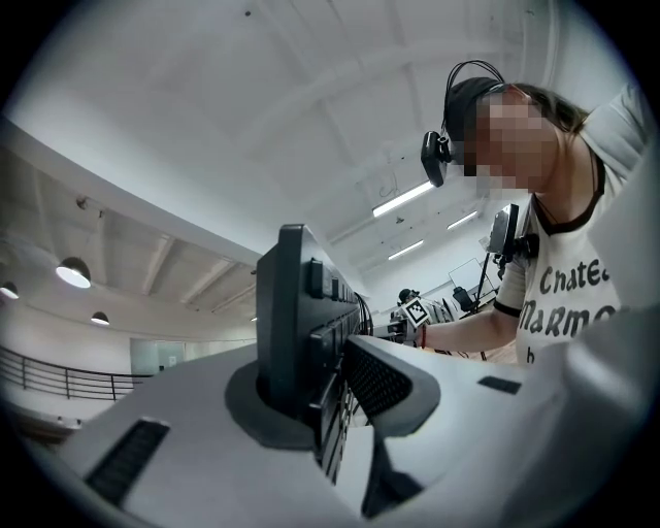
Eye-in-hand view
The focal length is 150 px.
Q: What's the spatial distance between the surface at (222, 301) and the surface at (426, 338)?
A: Just about 22.7 ft.
Q: Tell me the distance from the camera to the surface at (324, 133).
A: That's 6.0 ft.
Q: Distance from camera: which is greater, the surface at (439, 333) or the surface at (221, 292)?
A: I think the surface at (221, 292).
Q: distance the surface at (324, 133) and the surface at (439, 333)
A: Close to 8.2 ft.
Q: Is the camera closer to the surface at (222, 301) than to the surface at (239, 282)? Yes or no?
A: No.
Q: does the camera sit more than 0.6 ft from the surface at (426, 338)
Yes or no?
A: Yes.
